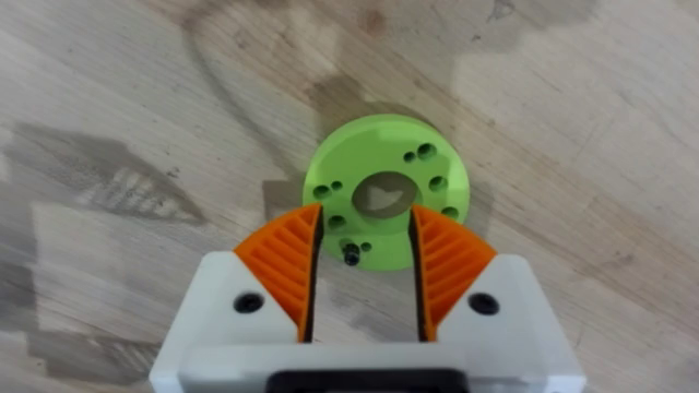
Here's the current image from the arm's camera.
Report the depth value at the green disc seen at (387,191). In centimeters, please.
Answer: 22.1
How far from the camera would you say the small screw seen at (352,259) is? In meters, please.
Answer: 0.206
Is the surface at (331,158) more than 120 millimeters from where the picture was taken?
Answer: yes
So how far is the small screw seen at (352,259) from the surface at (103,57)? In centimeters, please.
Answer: 16.0
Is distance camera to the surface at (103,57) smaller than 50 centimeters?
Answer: yes
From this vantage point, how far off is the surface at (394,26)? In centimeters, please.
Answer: 19.5
